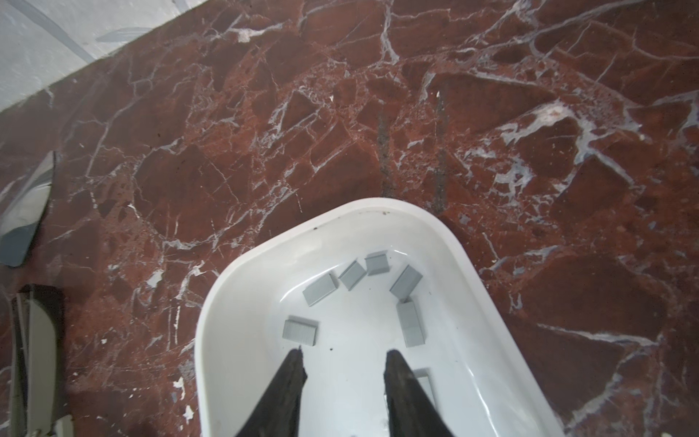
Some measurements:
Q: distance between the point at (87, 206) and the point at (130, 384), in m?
about 0.221 m
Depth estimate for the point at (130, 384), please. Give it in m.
about 0.231 m
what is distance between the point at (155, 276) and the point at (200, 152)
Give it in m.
about 0.134 m
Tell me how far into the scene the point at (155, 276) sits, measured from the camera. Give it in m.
about 0.256 m
